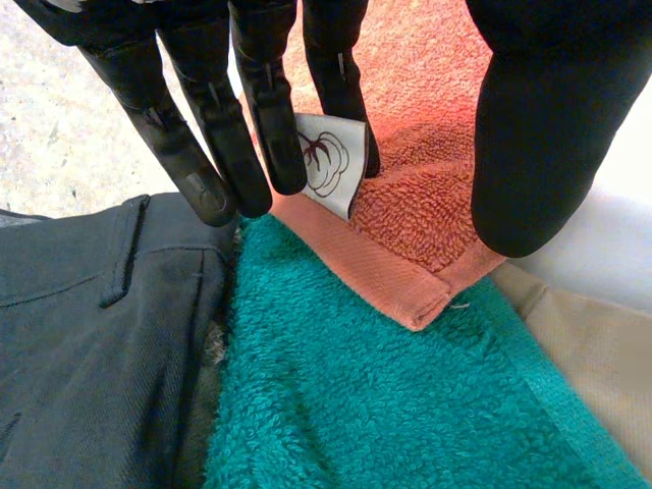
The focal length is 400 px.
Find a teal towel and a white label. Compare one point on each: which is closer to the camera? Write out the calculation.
Teal towel: at (356, 409), depth: about 10.1 cm
White label: at (328, 164), depth: about 14.3 cm
Comparison: 10.1 < 14.3
Answer: teal towel
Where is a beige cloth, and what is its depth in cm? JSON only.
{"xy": [600, 357], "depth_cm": 8.4}
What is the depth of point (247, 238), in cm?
16.7
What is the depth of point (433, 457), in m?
0.087
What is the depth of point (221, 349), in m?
0.122
